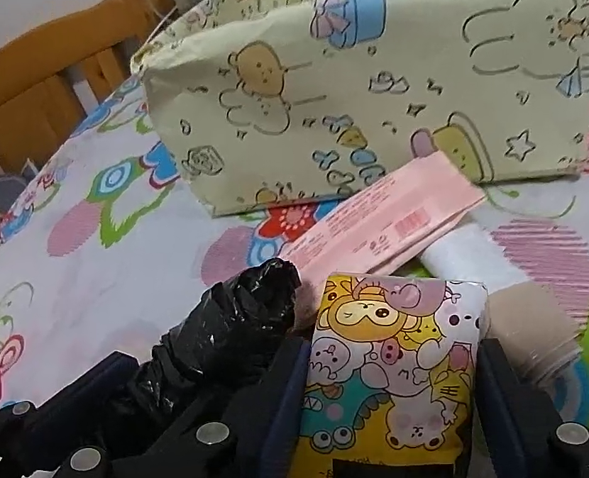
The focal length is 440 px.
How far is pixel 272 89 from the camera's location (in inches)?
6.58

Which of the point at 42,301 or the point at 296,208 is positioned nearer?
the point at 296,208

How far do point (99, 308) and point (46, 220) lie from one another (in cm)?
14.9

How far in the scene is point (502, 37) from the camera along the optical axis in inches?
5.28

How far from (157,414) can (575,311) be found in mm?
148

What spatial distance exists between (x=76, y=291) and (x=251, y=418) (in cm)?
19.4

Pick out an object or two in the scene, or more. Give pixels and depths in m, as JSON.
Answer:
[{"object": "cartoon pack", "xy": [389, 378], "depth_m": 0.106}, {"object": "box", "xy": [381, 94], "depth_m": 0.163}]

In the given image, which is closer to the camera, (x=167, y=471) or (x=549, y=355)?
(x=167, y=471)

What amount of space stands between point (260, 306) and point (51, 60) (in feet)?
2.83

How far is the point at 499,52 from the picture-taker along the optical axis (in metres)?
0.14

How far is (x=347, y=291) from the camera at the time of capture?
0.13 m

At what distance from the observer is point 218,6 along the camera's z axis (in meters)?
0.24

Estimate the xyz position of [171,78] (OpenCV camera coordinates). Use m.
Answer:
(-0.054, -0.066, 0.170)

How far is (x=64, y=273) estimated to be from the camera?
0.26 m

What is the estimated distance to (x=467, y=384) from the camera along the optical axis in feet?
0.32

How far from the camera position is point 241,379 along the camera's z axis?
0.13 meters

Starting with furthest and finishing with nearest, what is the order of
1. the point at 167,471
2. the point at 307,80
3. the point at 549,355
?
the point at 307,80 > the point at 549,355 > the point at 167,471

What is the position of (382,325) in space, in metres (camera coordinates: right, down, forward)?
(0.024, 0.024, 0.116)
